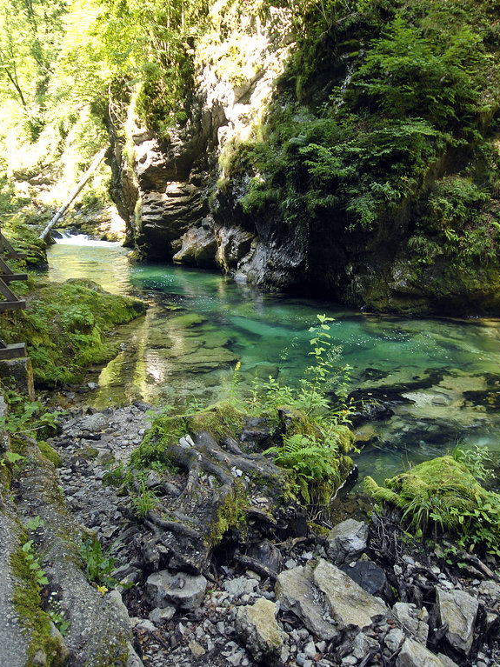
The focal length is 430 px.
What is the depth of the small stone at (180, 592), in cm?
278.9
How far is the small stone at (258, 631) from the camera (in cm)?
256.2
